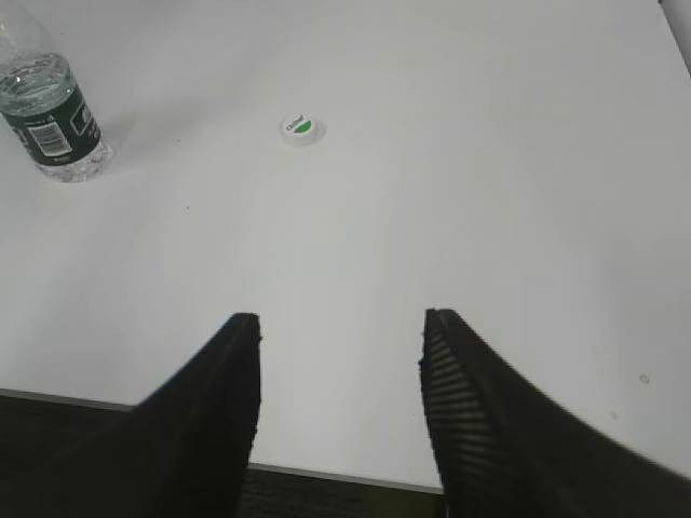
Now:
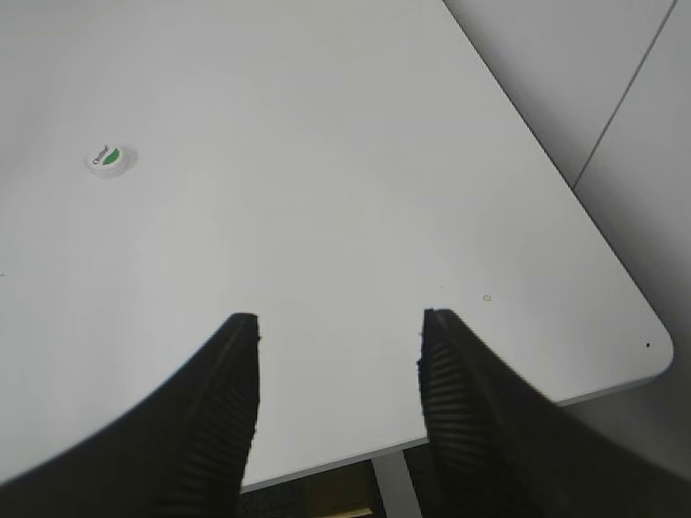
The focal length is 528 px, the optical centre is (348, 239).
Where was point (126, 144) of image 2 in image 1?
[317, 117]
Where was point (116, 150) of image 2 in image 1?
[309, 121]
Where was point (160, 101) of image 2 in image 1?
[358, 86]
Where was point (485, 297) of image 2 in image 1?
[641, 376]
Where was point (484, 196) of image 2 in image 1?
[670, 267]
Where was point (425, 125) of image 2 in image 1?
[622, 173]
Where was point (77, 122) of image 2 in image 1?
[282, 89]
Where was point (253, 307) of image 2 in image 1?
[390, 303]
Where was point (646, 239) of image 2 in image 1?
out of view
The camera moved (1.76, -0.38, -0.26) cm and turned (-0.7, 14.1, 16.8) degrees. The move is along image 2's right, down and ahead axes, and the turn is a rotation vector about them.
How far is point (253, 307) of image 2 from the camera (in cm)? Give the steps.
In image 1: (390, 303)
Lens distortion: small
With the camera's turn undone = (390, 303) rotated by (0.7, -14.1, -16.8) degrees = (277, 301)
Shift in x = 277 - 253 = 24 px
Pixels from centre = 277 - 348 = -71 px
Depth = (focal length * move right - pixels from centre * move ahead) / shift = (528 * 1.76 - (-71) * (-0.26)) / 24 = (929.28 - 18.46) / 24 = 910.82 / 24 = 38.0 cm
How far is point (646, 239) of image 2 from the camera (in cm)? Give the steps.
In image 1: out of view, so can't triangulate
Depth ≈ 43.9 cm
